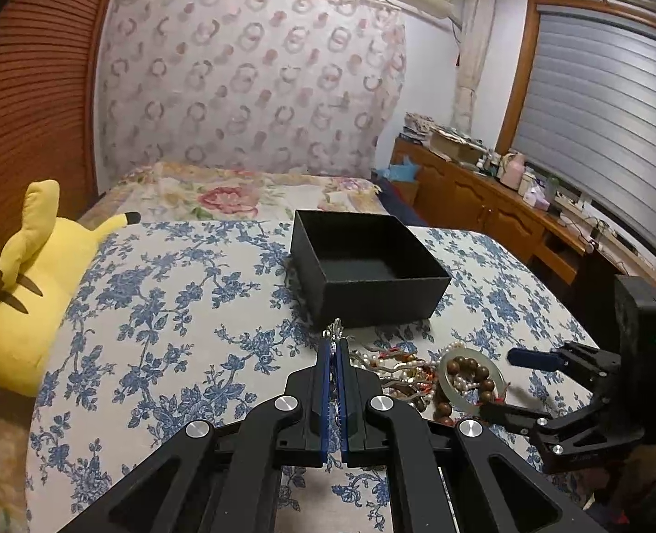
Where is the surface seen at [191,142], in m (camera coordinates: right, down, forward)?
(-0.989, -0.901, 1.749)

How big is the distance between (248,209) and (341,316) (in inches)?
35.71

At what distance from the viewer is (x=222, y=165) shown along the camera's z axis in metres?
1.94

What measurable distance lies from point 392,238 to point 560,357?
0.24 m

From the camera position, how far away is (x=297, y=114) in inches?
74.12

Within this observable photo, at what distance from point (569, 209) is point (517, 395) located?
1.68 m

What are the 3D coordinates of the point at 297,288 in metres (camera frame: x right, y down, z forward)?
(-0.031, 0.022, 0.288)

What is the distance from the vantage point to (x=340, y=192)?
135.1 centimetres

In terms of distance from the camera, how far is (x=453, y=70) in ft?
6.17

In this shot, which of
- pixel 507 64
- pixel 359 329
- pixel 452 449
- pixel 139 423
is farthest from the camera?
pixel 507 64

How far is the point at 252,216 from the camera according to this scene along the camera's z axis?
39.29 inches

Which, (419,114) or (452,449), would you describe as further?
(419,114)

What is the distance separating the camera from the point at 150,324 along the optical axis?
8.25 inches

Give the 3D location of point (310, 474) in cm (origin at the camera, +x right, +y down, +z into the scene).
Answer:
(-1.2, 12.9, 14.2)

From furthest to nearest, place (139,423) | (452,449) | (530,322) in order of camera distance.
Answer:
1. (530,322)
2. (139,423)
3. (452,449)

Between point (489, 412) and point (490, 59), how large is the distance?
2.51 meters

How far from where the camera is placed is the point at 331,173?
7.292 ft

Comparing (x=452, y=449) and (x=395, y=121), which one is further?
(x=395, y=121)

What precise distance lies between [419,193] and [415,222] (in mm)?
853

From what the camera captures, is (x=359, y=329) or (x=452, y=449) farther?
(x=359, y=329)

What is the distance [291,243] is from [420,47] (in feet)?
7.86

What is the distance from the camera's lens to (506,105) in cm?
152.6

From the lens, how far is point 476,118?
180.7 centimetres
